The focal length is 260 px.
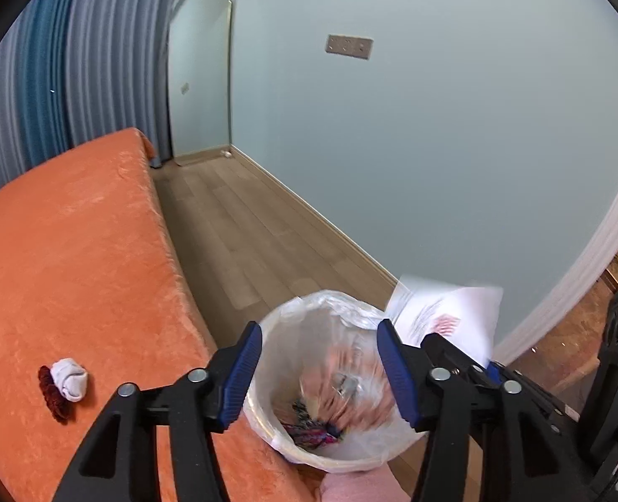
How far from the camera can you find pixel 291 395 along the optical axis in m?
0.441

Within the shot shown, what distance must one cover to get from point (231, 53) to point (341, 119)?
1333 mm

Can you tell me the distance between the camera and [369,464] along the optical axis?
20.6 centimetres

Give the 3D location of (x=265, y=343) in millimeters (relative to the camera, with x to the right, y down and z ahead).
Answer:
(-57, 120, 317)

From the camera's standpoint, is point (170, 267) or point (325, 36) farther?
point (325, 36)

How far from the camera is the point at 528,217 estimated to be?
0.551m

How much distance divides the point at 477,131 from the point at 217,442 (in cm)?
92.7

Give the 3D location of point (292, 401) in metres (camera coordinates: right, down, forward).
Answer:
(-0.034, 0.288, 0.435)

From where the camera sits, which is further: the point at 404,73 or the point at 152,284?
the point at 404,73

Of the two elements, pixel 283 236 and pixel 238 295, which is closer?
pixel 238 295

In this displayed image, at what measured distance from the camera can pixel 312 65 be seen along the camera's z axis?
0.993 metres

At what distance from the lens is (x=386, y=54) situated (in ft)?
2.310

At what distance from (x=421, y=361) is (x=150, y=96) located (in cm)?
205.2

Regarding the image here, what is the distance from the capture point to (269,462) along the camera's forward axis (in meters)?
0.230

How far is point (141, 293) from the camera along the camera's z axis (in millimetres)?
372

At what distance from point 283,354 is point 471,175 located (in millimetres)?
736

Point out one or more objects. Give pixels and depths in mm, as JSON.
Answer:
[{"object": "bin", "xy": [275, 439], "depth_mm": 220}]

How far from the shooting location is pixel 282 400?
424mm
